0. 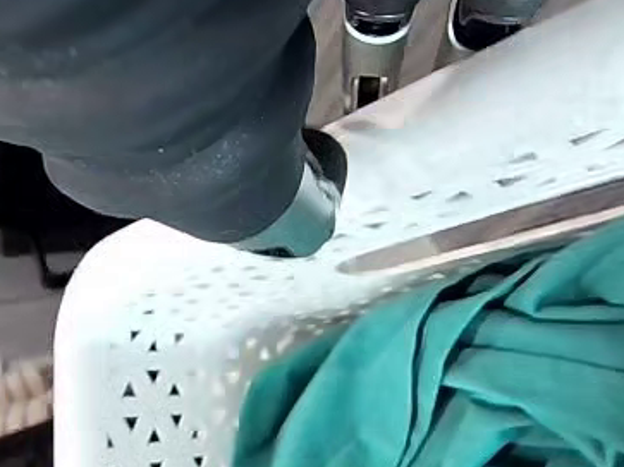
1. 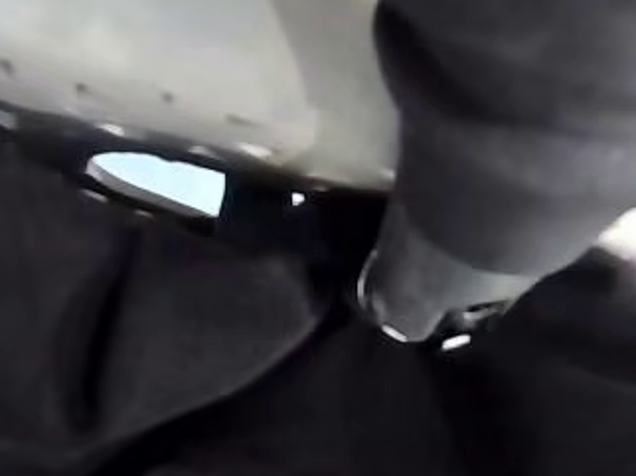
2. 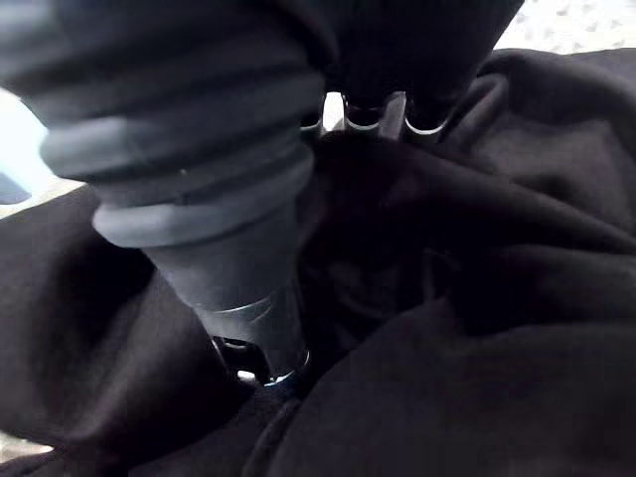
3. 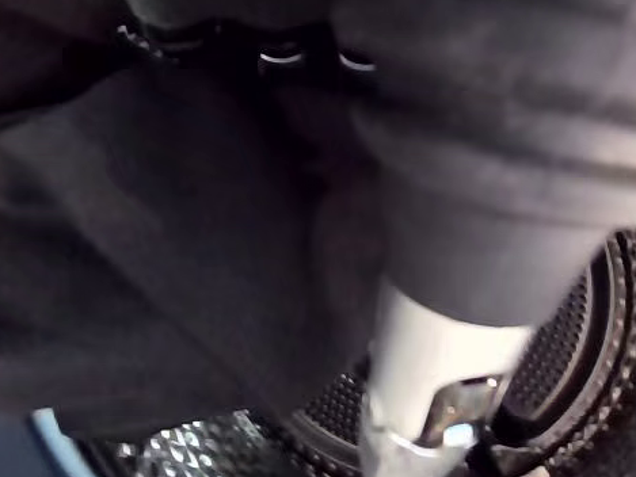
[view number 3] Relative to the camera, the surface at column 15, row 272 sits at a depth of 0.089 metres.
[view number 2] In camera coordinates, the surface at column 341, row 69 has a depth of 0.062 metres.
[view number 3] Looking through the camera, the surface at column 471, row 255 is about 0.060 metres away.
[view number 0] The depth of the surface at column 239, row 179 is 0.069 metres.
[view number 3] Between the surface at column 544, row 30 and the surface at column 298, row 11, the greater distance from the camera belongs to the surface at column 298, row 11.
